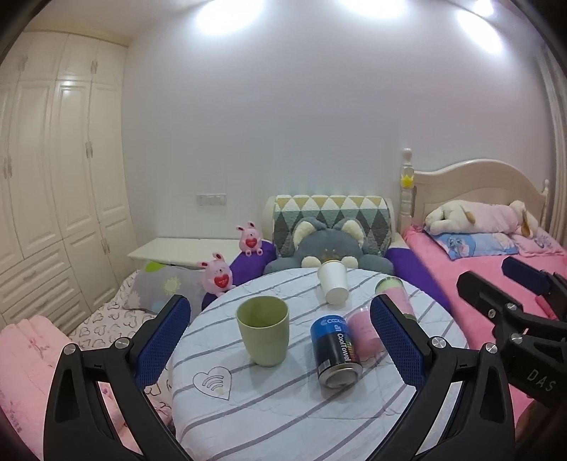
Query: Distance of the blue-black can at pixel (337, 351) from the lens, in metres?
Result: 0.266 m.
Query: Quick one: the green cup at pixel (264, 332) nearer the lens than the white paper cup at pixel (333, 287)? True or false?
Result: True.
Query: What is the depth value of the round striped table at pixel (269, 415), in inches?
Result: 8.7 in.
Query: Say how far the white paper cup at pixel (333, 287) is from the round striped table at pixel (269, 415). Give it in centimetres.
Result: 29.1 cm.
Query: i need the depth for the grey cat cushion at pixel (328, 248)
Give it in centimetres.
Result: 103.9 cm.
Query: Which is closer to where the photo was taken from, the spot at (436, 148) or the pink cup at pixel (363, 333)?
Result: The pink cup at pixel (363, 333).
